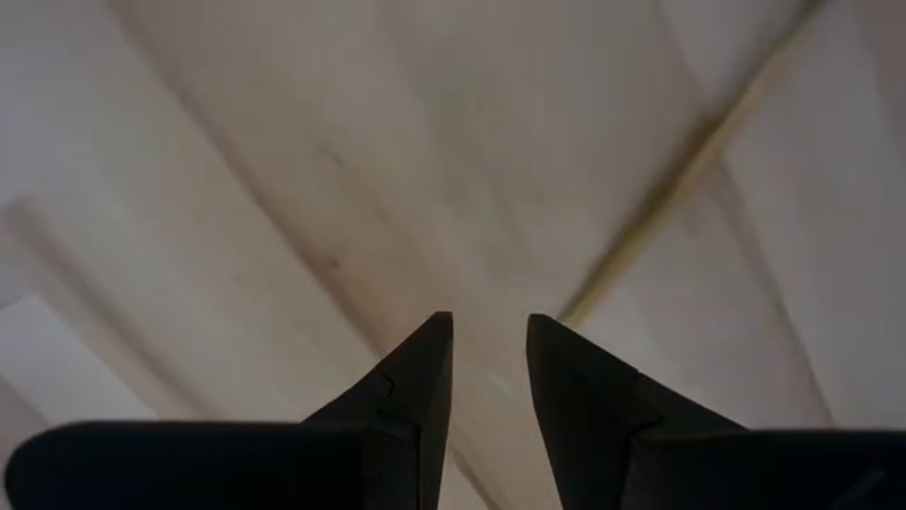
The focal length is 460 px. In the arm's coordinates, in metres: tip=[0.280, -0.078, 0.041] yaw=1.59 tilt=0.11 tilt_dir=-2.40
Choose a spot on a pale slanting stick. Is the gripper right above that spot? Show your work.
Pale slanting stick: pixel (677, 184)
Where the gripper would land: (496, 271)
Offset right in the picture ≈ 0.060 m
Offset up in the picture ≈ 0.031 m
Picture right, in the arm's axes = (cos(yaw), sin(yaw)) = (cos(1.59), sin(1.59)) = (-0.019, 1.000)
Picture up, in the arm's axes = (-sin(yaw), cos(yaw)) = (-1.000, -0.019)
Move = offset right × picture right + offset up × picture up = 0.060 × (-0.019, 1.000) + 0.031 × (-1.000, -0.019) = (-0.032, 0.059) m
New position = tip + move = (0.280, -0.078) + (-0.032, 0.059) = (0.248, -0.019) m
Length of the move = √((-0.032)² + 0.059²) = 0.067 m
Lined up (within 0.02 m)? 0.067 ≥ 0.02, so no
